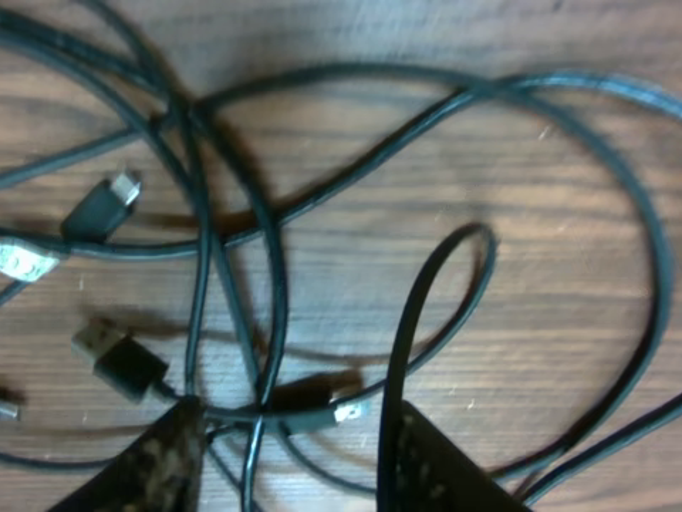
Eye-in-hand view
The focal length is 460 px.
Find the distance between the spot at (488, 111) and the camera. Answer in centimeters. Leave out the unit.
13.6
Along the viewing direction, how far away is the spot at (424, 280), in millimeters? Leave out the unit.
152
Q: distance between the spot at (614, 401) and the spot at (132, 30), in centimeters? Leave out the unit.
20.5
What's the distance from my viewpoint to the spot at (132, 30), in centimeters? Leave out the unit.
11.7
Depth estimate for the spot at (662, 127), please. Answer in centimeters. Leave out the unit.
14.4
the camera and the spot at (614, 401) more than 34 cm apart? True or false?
False
